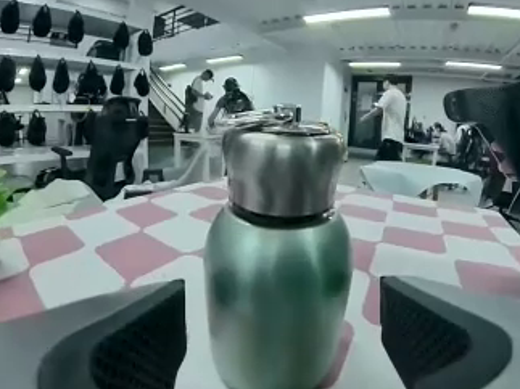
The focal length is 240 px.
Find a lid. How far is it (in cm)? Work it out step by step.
Location: (285, 161)
Opposite edges: (227, 162), (342, 162)
Size in pixels = 342 − 227 = 115 px
Real size ≈ 4.4 cm
Distance = focal length × real size / size in pixels = 240 × 4.4 / 115 = 9.2 cm
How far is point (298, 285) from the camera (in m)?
0.086
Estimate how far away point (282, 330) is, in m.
0.087
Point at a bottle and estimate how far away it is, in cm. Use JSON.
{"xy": [277, 246], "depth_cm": 8.7}
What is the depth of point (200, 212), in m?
0.348
